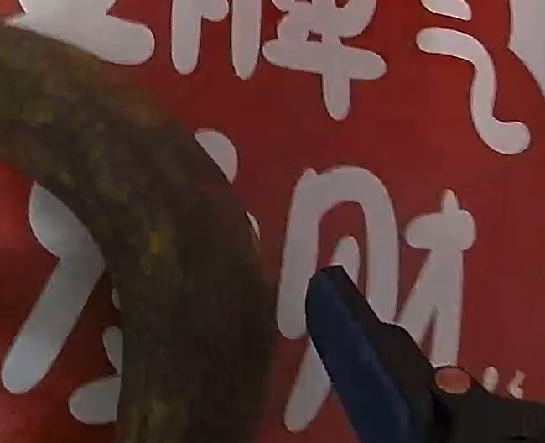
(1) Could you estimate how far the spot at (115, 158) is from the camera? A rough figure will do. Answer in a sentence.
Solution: Along the camera's viewing axis, the spot at (115, 158) is 0.10 m out.
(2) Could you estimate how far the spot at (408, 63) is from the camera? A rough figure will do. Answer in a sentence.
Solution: Along the camera's viewing axis, the spot at (408, 63) is 0.17 m out.
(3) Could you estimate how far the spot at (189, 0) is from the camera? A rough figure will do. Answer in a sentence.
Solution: Along the camera's viewing axis, the spot at (189, 0) is 0.14 m out.
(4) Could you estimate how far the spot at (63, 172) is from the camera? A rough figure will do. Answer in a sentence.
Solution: Along the camera's viewing axis, the spot at (63, 172) is 0.10 m out.
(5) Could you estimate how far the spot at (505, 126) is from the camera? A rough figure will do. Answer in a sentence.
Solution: Along the camera's viewing axis, the spot at (505, 126) is 0.18 m out.
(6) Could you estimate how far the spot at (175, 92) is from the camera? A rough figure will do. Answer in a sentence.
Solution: Along the camera's viewing axis, the spot at (175, 92) is 0.13 m out.
